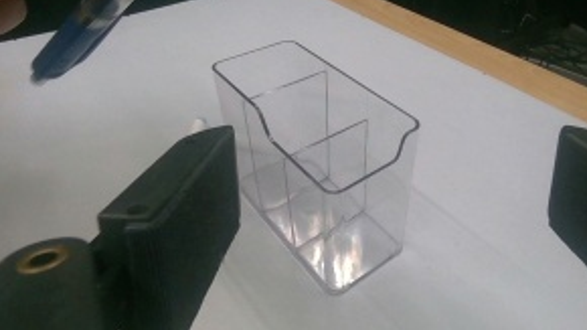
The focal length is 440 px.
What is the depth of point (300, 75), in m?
0.307
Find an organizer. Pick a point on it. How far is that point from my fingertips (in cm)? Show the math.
Where the fingertips would meet: at (382, 157), depth ≈ 11.2 cm
Organizer: at (322, 108), depth ≈ 29.3 cm
Forward = object depth − fingertip depth = 29.3 − 11.2 = 18.1 cm
Right of the fingertips ≈ -2.5 cm
Down from the fingertips ≈ -1.9 cm
Distance = √(forward² + right² + down²) = √(18.1² + (-2.5)² + (-1.9)²) = 18.4 cm
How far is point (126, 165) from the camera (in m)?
0.346
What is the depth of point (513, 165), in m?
0.355
